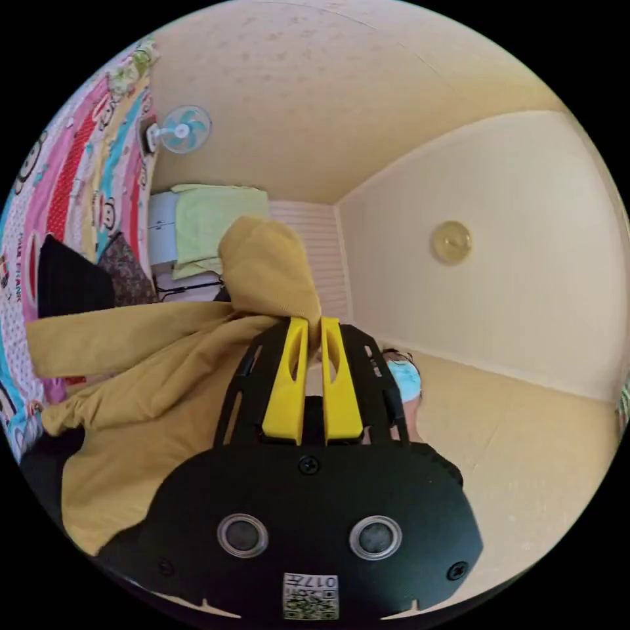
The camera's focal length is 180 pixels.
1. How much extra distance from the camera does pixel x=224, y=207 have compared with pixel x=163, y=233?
1.0ft
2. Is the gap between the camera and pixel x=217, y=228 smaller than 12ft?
yes
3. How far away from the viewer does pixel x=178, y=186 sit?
4.1ft
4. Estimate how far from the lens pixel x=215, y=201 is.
5.1ft
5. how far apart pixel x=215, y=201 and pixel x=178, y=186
1.5ft
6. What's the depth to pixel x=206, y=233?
5.1ft
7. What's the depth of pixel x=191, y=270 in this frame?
5.4ft
